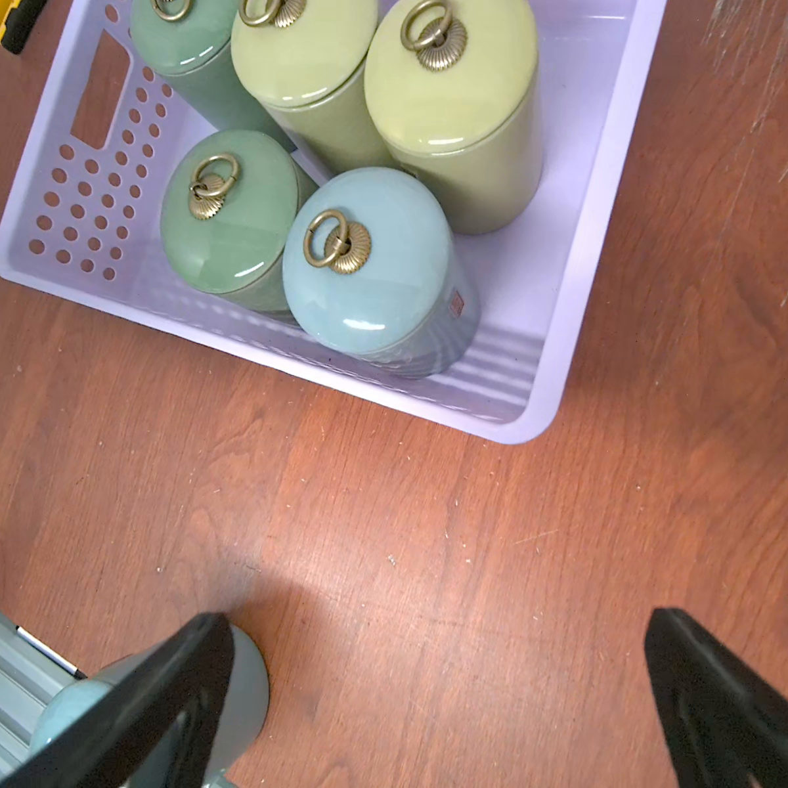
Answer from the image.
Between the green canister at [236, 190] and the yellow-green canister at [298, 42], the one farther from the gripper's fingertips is the yellow-green canister.
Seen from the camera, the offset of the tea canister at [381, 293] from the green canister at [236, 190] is 7.2 cm to the right, 5.1 cm down and 2.7 cm back.
